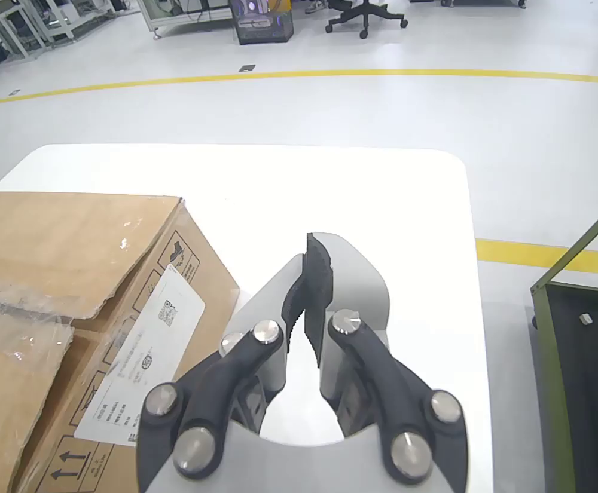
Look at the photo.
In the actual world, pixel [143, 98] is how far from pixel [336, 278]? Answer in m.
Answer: 2.50 meters
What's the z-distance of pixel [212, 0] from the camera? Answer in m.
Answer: 2.72 meters
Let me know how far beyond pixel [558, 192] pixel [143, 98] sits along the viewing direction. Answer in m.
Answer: 0.88 meters
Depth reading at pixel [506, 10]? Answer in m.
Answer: 2.50 meters
